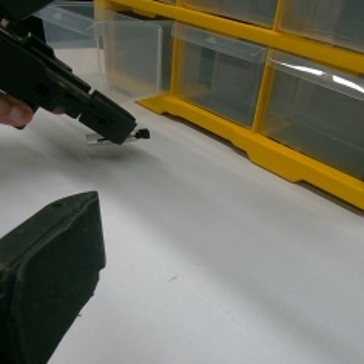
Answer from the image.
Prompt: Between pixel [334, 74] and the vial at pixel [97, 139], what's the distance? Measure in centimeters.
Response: Straight line: 20.3 cm.

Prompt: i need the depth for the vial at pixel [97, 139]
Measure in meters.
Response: I'd estimate 0.305 m.

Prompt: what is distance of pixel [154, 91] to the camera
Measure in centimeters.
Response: 38.8 cm.

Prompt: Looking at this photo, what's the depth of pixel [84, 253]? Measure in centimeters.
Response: Its depth is about 8.3 cm.

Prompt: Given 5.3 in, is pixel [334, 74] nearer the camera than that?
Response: no

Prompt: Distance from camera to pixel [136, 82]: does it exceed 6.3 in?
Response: yes

